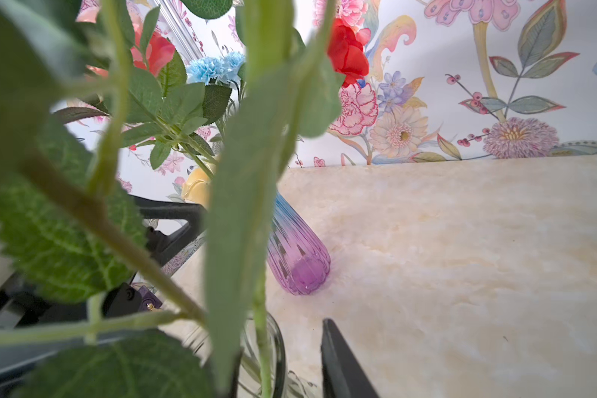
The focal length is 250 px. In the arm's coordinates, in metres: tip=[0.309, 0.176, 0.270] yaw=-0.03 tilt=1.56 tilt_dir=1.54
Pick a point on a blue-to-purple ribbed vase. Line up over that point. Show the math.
Blue-to-purple ribbed vase: pixel (297, 259)
Going straight down, the gripper lands at: (281, 338)
Offset right in the picture ≈ -0.065 m (measured parallel to the ground, though from here the point appears right of the landing spot)
Offset up in the picture ≈ 0.266 m
Picture right, in the arm's axes = (cos(yaw), sin(yaw)) = (cos(-0.03), sin(-0.03)) = (1.000, -0.030)
Picture up, in the arm's axes = (-sin(yaw), cos(yaw)) = (0.030, 1.000)
Move = offset right × picture right + offset up × picture up = -0.065 × (1.000, -0.030) + 0.266 × (0.030, 1.000) = (-0.057, 0.268) m
Goal = tip + move = (0.309, 0.176) + (-0.057, 0.268) = (0.252, 0.444) m
Length of the move = √((-0.057)² + 0.268²) = 0.274 m
Lined up before the move (within 0.02 m)? 0.274 ≥ 0.02, so no
